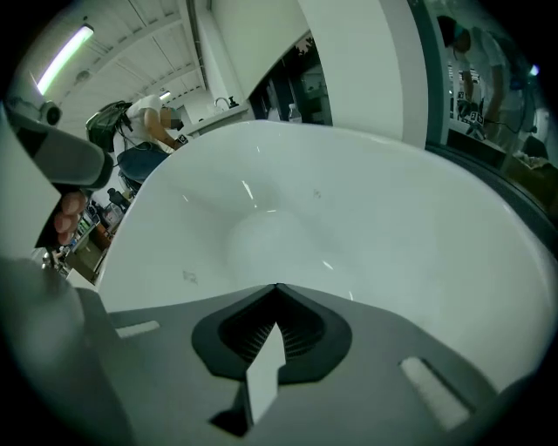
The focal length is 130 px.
Q1. Which one is more in the foreground, the tub at column 349, row 200 or the spot at pixel column 309, row 257?
A1. tub at column 349, row 200

Q2. The spot at pixel column 197, row 207 or the spot at pixel column 261, row 112: which one is farther away from the camera?
A2. spot at pixel column 261, row 112

Q3. How far does the camera sit from the spot at pixel column 272, row 264, in centimetres?
A3. 58.7

Q4. How far does the camera sit from the spot at pixel column 381, row 144, in centimetres?
A4. 18.5

